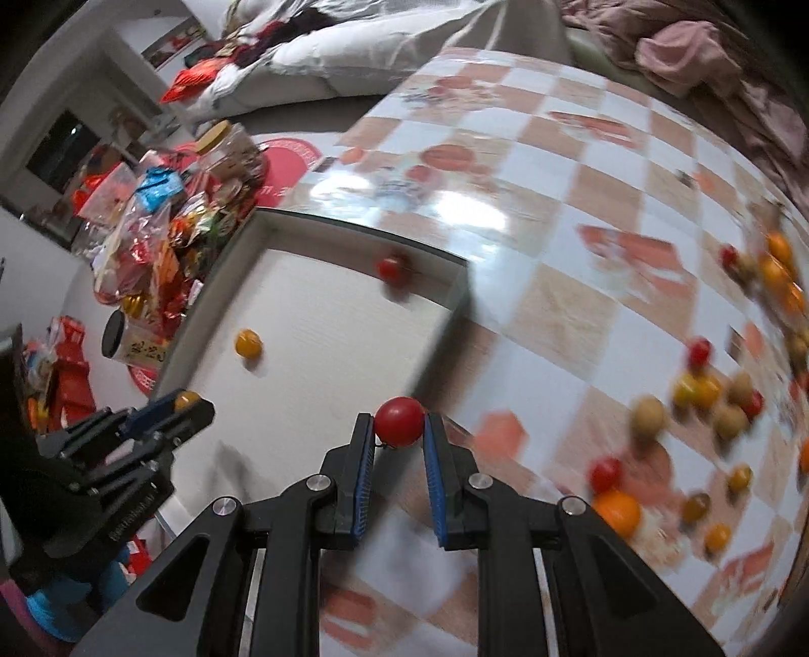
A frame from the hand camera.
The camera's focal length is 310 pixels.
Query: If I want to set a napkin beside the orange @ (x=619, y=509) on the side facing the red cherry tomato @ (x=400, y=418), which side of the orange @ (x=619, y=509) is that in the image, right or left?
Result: left
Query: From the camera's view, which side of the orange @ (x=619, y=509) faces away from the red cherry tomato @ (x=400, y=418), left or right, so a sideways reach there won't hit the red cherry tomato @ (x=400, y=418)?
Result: right
